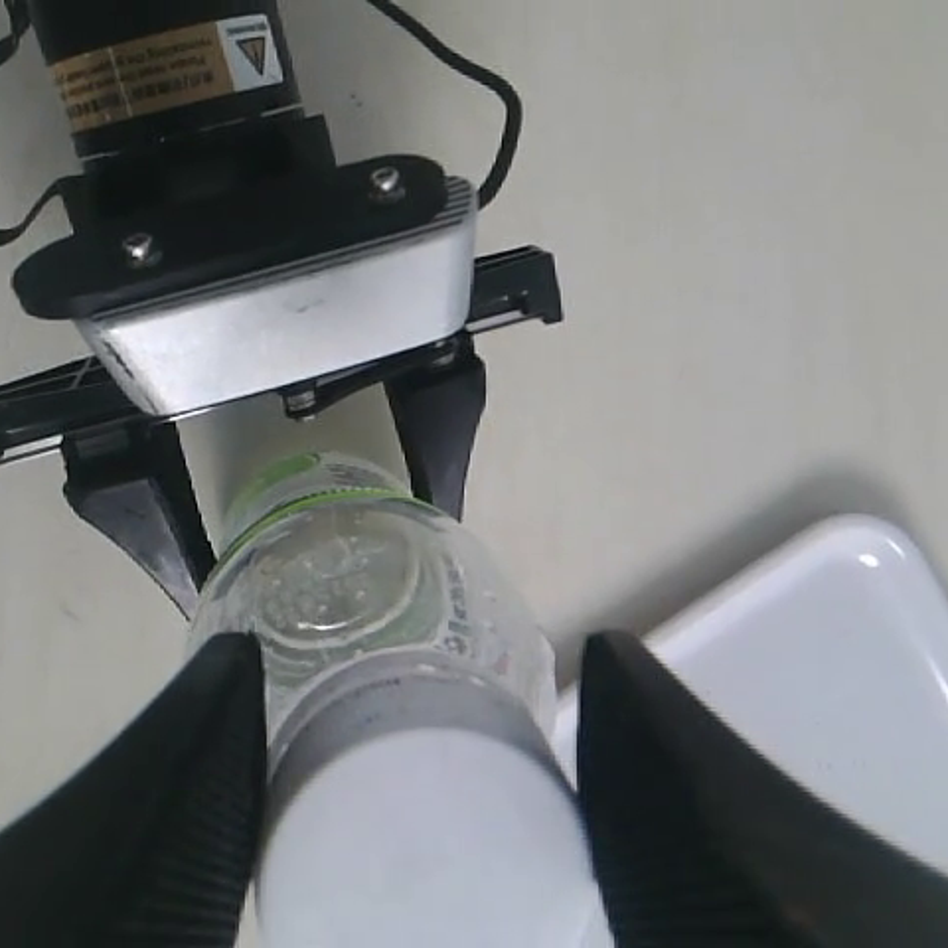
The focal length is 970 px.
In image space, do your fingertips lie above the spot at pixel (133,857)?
yes
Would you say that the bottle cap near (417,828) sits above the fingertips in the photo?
no
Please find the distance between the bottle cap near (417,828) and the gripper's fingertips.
2.3 cm
